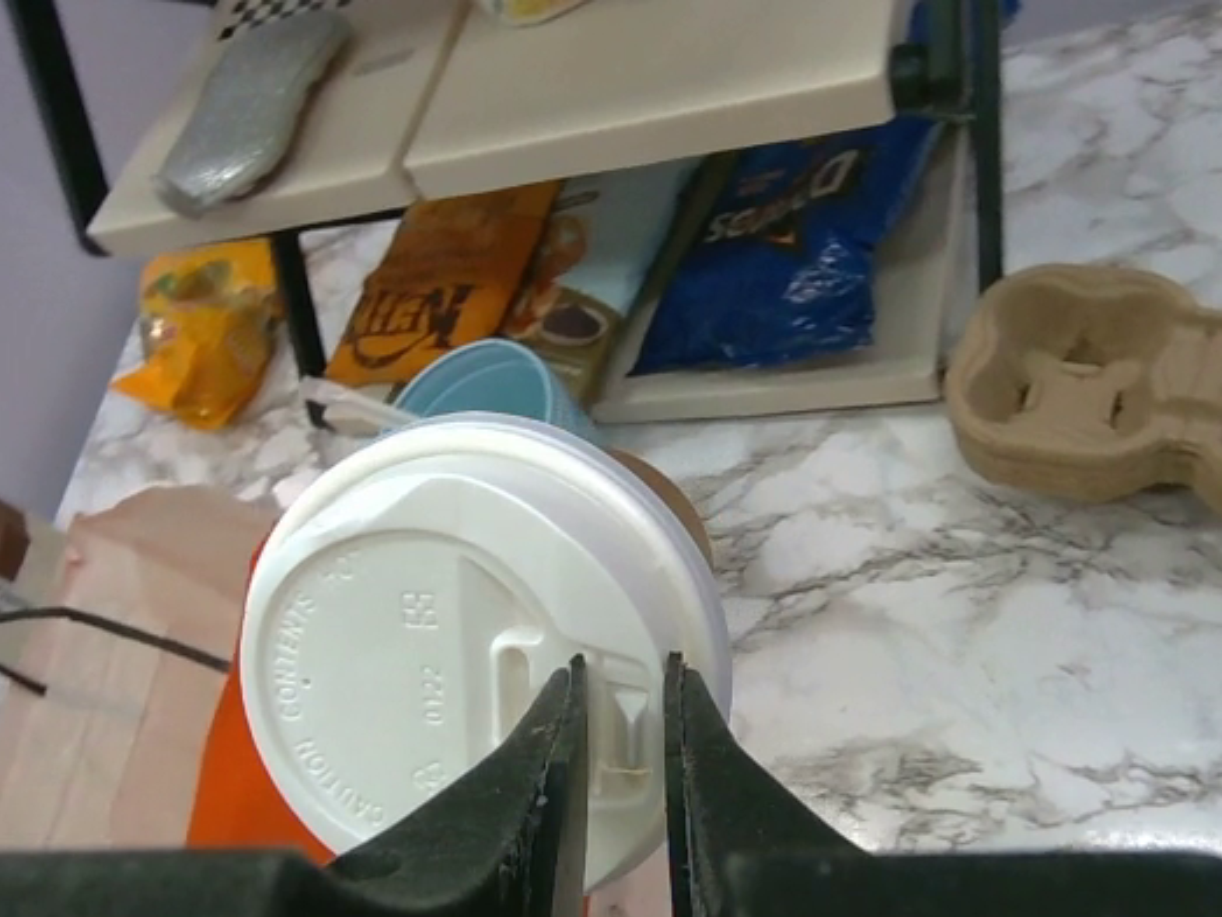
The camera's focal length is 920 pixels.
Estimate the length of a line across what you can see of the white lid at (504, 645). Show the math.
Physical span ≈ 8.4 cm
Edges: (245, 607), (727, 679)
Span in pixels = √((727 - 245)² + (679 - 607)²) = 487 px
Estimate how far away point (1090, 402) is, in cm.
46.1
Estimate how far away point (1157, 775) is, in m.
0.419
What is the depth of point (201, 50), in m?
0.581
